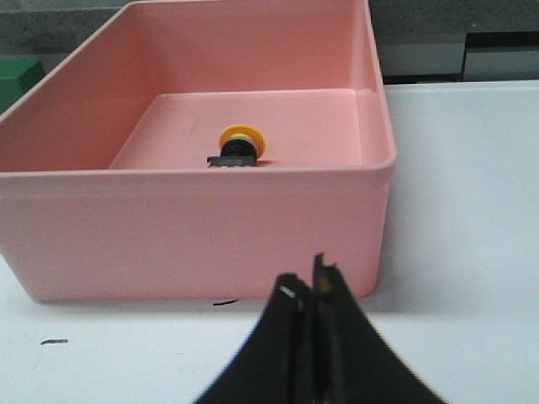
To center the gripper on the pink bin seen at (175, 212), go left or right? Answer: left
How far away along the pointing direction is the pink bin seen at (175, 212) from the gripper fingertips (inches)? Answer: 6.4
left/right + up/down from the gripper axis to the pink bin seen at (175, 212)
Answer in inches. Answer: left: 2.8, down: 2.1
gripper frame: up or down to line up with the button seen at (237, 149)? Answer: down
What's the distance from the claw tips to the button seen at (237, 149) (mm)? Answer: 311
